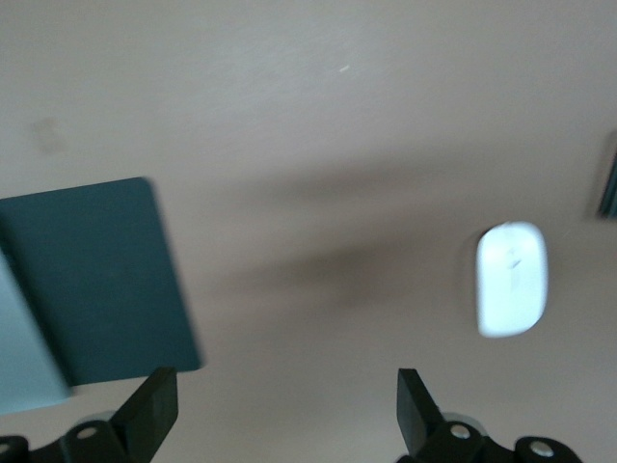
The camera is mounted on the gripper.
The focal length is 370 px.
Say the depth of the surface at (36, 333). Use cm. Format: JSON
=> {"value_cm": 37.4}
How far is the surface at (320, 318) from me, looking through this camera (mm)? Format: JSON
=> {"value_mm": 381}
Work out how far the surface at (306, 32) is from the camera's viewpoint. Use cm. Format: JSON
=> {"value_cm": 30.2}
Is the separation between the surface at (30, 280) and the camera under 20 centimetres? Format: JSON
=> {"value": false}
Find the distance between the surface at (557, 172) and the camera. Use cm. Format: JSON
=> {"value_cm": 33.4}
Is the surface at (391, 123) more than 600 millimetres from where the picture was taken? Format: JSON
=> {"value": false}
